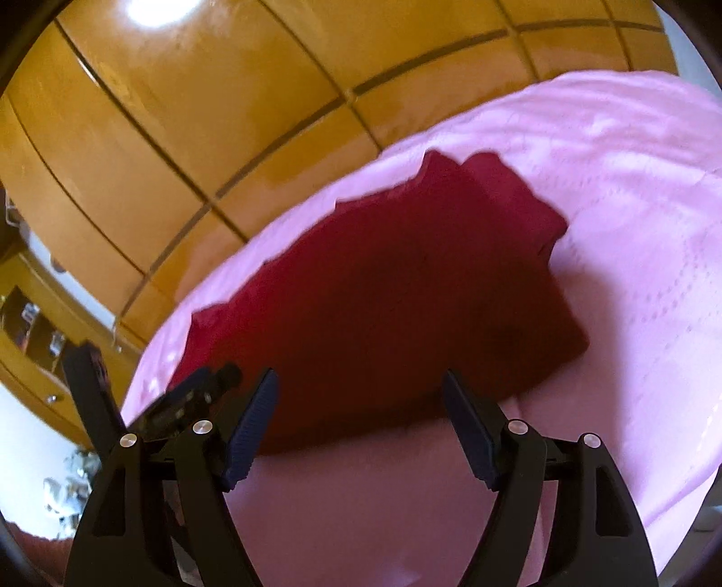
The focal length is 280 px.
> Tell me by how much the surface at x=445, y=177 is farther from the camera than the surface at x=512, y=204.
The surface at x=445, y=177 is more remote from the camera than the surface at x=512, y=204 by 51 mm.
> How big is the depth gap between the garment at x=384, y=289 and the surface at x=394, y=519?
The garment at x=384, y=289 sits deeper in the scene than the surface at x=394, y=519, by 80 mm.
> What's the camera's distance to the surface at x=287, y=442?
The surface at x=287, y=442 appears at a camera distance of 155 mm.
> What distance is the surface at x=289, y=459 from the camera at?
From the lens, the surface at x=289, y=459 is about 148 mm away.
